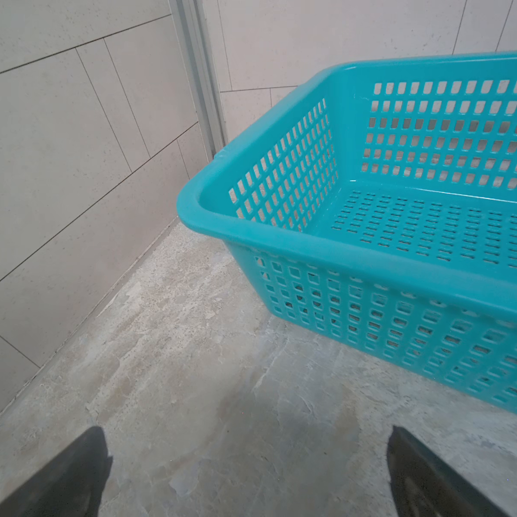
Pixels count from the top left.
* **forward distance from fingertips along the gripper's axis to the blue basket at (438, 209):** 20.6 centimetres.
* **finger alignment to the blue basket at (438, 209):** 18.1 centimetres right / 1.4 centimetres up.
